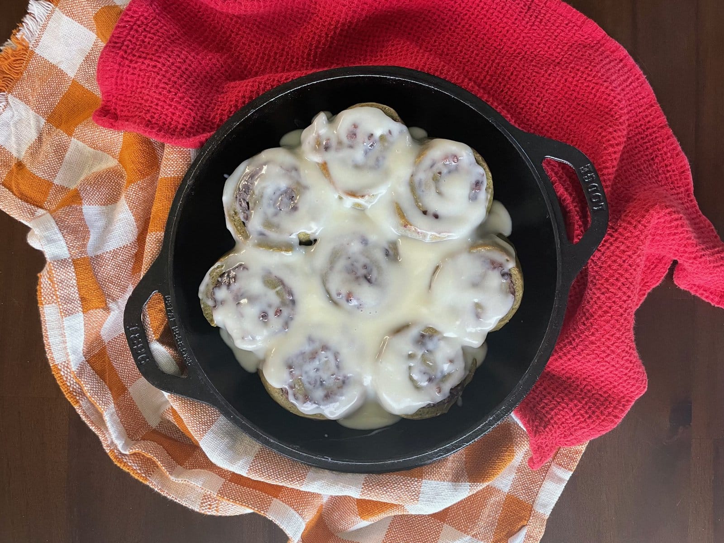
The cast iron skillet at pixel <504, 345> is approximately 313 millimeters in width.
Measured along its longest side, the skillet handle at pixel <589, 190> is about 91 millimeters.
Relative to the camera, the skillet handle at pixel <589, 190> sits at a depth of 589 millimeters.
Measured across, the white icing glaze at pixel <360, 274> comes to 238 millimeters.
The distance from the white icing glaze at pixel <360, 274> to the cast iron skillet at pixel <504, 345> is 138 millimeters.
